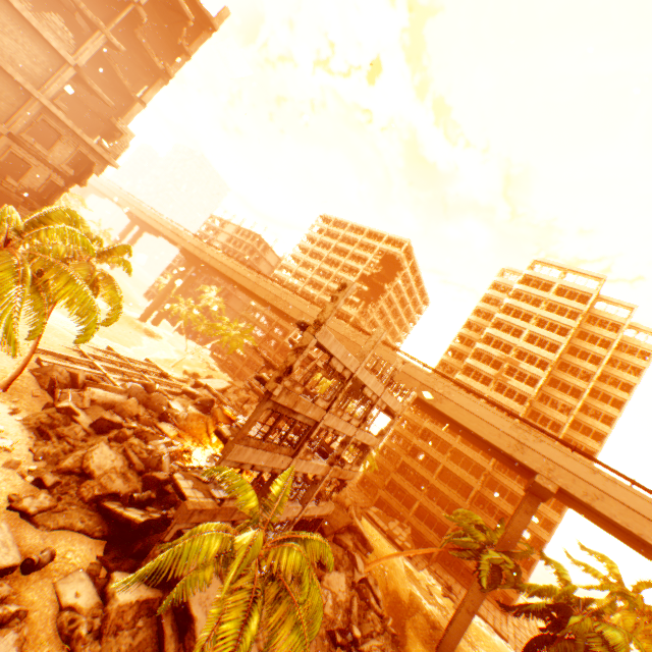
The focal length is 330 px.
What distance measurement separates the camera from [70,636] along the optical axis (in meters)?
10.5

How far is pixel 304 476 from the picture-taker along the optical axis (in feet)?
88.1

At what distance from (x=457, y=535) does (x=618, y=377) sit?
44419 mm

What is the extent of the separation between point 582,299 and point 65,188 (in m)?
65.8

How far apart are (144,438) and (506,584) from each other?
2657cm

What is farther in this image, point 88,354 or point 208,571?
point 88,354

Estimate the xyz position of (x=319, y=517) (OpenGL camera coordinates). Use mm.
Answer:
(-488, -14062, -24000)

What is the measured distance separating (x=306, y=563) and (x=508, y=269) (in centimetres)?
6460

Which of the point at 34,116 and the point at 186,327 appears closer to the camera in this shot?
the point at 34,116

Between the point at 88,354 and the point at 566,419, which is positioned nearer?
the point at 88,354

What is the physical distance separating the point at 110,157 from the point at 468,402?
123ft

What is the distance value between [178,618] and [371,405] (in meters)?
14.2

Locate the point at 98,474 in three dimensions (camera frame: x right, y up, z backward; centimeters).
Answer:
(-1122, -730, -1606)

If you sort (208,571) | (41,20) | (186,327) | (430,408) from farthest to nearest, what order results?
(186,327)
(430,408)
(41,20)
(208,571)

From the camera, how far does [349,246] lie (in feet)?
227

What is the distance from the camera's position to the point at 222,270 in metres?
59.1

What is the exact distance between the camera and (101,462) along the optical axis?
54.3 ft

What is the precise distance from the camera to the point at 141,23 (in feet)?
78.2

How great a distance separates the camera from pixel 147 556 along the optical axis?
12969 mm

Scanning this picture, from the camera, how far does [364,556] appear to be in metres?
28.3

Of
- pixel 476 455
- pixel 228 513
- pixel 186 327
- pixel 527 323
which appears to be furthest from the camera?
pixel 186 327

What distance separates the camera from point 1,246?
1261 cm

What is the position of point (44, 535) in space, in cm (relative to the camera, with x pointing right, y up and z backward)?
(-1093, -812, -1265)
